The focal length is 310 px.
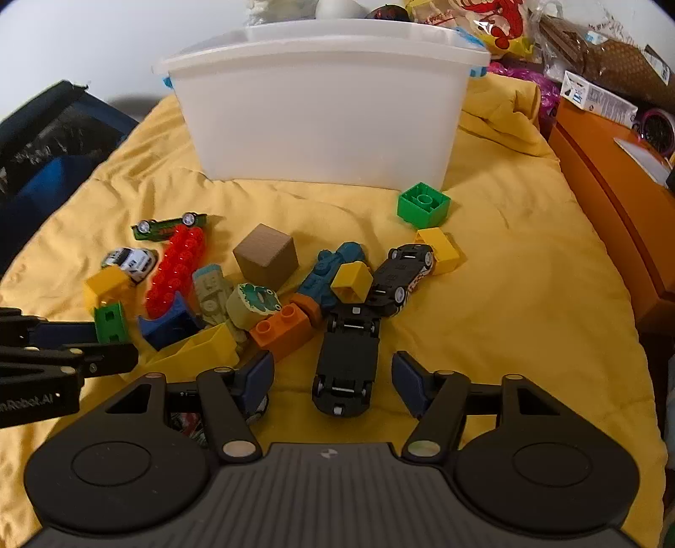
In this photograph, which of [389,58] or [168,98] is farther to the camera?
[168,98]

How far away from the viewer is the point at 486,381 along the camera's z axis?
0.160 metres

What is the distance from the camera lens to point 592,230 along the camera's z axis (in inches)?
9.16

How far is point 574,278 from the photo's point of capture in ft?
0.651

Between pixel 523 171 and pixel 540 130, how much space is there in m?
0.157

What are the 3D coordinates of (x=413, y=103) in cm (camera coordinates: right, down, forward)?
(5.8, -13.4, 20.0)

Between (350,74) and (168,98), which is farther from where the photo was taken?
(168,98)

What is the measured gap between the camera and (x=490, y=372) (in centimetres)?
16.3

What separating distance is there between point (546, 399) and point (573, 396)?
0.125 m

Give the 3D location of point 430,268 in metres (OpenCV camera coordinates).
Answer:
(0.065, -0.010, 0.207)

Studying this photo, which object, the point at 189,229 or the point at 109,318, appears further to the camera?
the point at 189,229

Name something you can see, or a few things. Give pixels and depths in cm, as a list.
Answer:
- brown cube [266,255]: 19.5 cm

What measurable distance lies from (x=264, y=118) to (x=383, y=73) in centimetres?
10.5

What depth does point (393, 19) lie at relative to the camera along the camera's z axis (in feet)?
1.377

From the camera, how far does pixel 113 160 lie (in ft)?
1.056

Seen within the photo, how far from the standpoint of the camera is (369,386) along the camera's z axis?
151 millimetres

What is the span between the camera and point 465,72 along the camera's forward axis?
172mm

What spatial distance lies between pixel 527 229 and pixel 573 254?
0.049m
